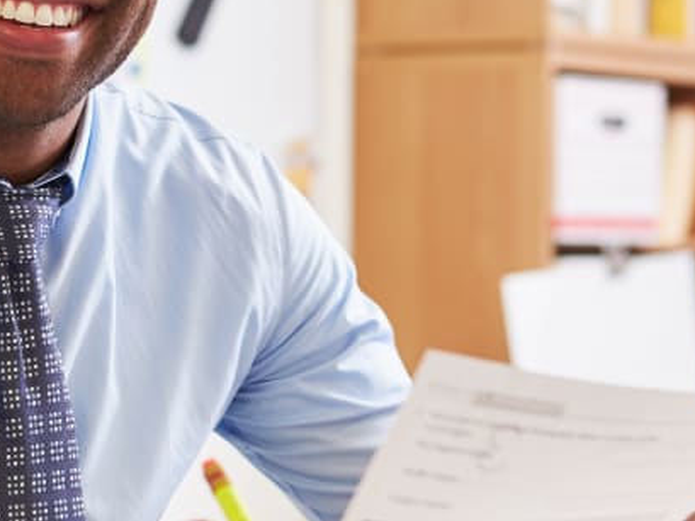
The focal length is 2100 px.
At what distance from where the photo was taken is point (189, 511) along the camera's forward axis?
3.19 m

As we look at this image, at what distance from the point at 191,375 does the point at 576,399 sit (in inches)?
26.9

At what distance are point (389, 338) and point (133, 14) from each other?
36cm

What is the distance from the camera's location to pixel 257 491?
3.41m

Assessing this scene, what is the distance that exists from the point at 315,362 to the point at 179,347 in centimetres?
17

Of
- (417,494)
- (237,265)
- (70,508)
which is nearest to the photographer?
(417,494)

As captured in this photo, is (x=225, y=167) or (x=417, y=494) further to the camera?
(x=225, y=167)

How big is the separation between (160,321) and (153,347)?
0.07ft

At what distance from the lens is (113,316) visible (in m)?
1.47

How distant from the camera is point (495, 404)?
831mm

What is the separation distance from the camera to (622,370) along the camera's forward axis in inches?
141

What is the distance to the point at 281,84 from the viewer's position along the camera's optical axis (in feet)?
11.5

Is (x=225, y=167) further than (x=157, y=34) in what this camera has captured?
No

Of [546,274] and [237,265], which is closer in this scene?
[237,265]

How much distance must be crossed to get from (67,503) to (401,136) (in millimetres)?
2385

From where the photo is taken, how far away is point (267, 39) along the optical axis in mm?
3487

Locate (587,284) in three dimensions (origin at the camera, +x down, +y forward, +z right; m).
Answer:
(0.04, 3.52, 0.39)

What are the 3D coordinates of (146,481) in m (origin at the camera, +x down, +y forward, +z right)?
(0.15, 1.46, -0.14)

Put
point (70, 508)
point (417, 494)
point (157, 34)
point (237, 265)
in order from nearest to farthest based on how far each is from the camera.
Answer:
point (417, 494), point (70, 508), point (237, 265), point (157, 34)

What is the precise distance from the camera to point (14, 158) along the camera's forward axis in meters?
1.48

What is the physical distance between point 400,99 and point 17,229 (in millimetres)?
2302

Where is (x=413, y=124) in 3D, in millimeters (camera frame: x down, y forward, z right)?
(-236, 3653, 114)

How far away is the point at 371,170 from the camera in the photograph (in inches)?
146
